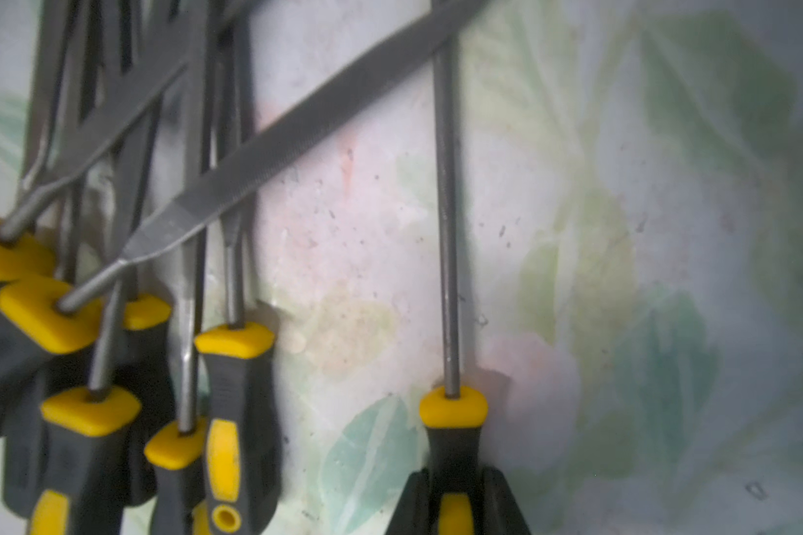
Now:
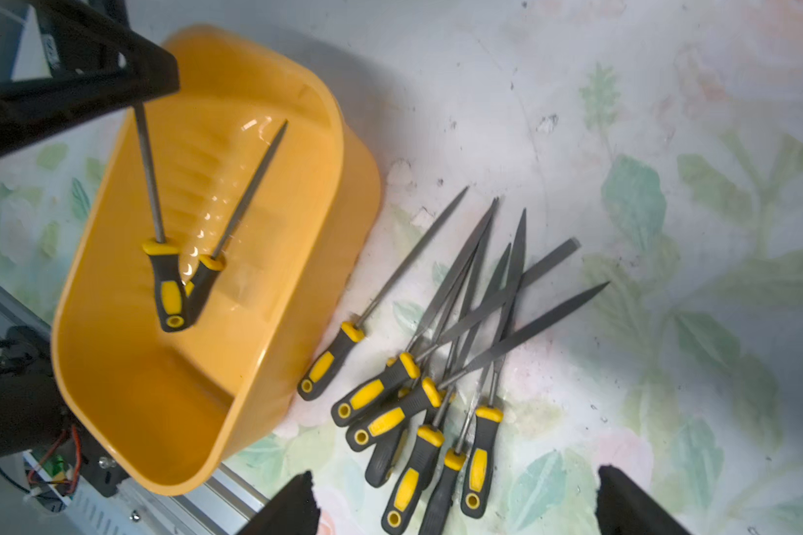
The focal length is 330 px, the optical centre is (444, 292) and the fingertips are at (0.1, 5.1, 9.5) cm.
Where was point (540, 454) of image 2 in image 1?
[363, 405]
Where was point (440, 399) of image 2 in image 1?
[79, 335]
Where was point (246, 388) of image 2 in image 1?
out of view
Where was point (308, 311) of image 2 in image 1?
out of view
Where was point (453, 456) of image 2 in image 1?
[169, 441]
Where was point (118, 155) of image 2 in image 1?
out of view
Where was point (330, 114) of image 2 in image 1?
out of view
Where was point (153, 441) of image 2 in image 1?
out of view
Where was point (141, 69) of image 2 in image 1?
out of view
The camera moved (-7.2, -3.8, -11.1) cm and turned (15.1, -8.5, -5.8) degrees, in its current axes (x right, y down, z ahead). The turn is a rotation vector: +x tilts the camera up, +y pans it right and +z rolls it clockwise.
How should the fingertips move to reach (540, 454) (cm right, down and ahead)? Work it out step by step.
Same point in image 1: (363, 405)
Lens distortion: small
With the camera's turn undone = (363, 405) rotated by (-15.1, 8.5, 5.8) degrees = (390, 501)
Shift in x = 390 - 540 = -150 px
Pixels from centre = 390 - 444 = -54 px
Depth = (focal length × move right - pixels from centre × move ahead) / shift = (330 × (-7.2) - (-54) × (-11.1)) / (-150) = (-2376 - 599.4) / (-150) = -2975.4 / (-150) = 19.8 cm
Right of the camera ≈ 5.8 cm
Down from the camera ≈ 9.1 cm
Offset = (right, down, depth) - fingertips = (5.8, 9.1, 19.8) - (0.1, 5.1, 9.5) = (5.7, 4.0, 10.3) cm
Between the fingers? no
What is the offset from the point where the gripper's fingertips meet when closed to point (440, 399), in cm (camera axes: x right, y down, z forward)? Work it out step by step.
Same point in image 1: (79, 335)
Lens distortion: small
With the camera's turn undone = (79, 335) rotated by (-15.1, 8.5, 5.8) degrees = (152, 383)
Shift in x = 152 - 440 = -288 px
Pixels from centre = 152 - 444 = -292 px
Depth = (focal length × move right - pixels from centre × move ahead) / shift = (330 × (-7.2) - (-292) × (-11.1)) / (-288) = (-2376 - 3241.2) / (-288) = -5617.2 / (-288) = 19.5 cm
Right of the camera ≈ -0.2 cm
Down from the camera ≈ 5.9 cm
Offset = (right, down, depth) - fingertips = (-0.2, 5.9, 19.5) - (0.1, 5.1, 9.5) = (-0.3, 0.8, 10.0) cm
Between the fingers? no
